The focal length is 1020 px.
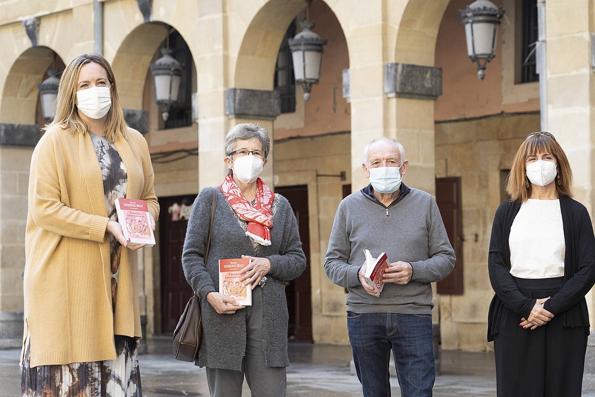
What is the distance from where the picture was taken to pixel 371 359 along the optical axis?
5.22m

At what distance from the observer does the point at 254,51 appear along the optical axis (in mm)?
11602

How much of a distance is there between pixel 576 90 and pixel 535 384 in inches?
148

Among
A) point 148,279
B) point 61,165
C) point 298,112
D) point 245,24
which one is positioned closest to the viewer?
point 61,165

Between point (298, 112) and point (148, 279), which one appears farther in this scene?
point (148, 279)

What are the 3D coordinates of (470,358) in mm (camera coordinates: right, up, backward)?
(2094, -1932, -12312)

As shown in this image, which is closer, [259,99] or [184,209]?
[259,99]

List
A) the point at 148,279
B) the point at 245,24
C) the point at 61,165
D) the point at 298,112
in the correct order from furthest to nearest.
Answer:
the point at 148,279, the point at 298,112, the point at 245,24, the point at 61,165

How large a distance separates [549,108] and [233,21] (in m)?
4.33

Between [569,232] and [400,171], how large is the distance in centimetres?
94

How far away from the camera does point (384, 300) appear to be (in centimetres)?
517

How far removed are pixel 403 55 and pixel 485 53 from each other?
0.85 meters

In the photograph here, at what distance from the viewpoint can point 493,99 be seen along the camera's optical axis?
12836mm

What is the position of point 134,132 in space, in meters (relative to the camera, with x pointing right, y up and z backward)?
(-0.79, 0.32, -4.90)

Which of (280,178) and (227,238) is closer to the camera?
(227,238)

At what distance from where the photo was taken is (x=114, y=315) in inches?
181

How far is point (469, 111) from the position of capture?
13.1m

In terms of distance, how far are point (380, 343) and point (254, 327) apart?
0.69 metres

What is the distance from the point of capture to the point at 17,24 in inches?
570

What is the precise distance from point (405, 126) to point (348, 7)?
137 cm

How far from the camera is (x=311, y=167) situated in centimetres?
1511

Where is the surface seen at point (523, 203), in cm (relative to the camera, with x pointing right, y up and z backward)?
(122, -3, -549)

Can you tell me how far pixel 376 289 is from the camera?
503 cm
